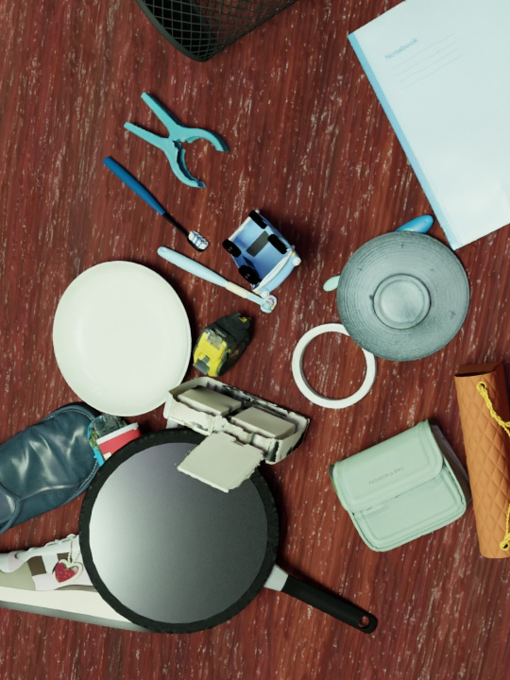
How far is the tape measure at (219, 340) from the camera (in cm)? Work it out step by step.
Edge pixels: (241, 312), (202, 374)
Physical size parallel to the image plane ≈ 8.1 cm
Apparent size = √((241 − 202)² + (374 − 312)²) = 73 px
Focal length ≈ 870 px
Depth = focal length × physical size / apparent size = 870 × 8.1 / 73 = 96.5 cm
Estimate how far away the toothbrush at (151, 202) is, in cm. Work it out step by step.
Edge pixels: (103, 159), (206, 249)
Physical size parallel to the image plane ≈ 15.9 cm
Apparent size = √((206 − 103)² + (249 − 159)²) = 137 px
Depth = focal length × physical size / apparent size = 870 × 15.9 / 137 = 101.0 cm
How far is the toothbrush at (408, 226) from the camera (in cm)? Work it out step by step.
Edge pixels: (322, 285), (433, 217)
Physical size parallel to the image plane ≈ 13.8 cm
Apparent size = √((433 − 322)² + (285 − 217)²) = 130 px
Depth = focal length × physical size / apparent size = 870 × 13.8 / 130 = 92.4 cm
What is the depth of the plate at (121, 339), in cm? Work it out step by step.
Edge pixels: (122, 260), (122, 417)
Physical size parallel to the image plane ≈ 18.6 cm
Apparent size = 417 − 260 = 157 px
Depth = focal length × physical size / apparent size = 870 × 18.6 / 157 = 103.1 cm
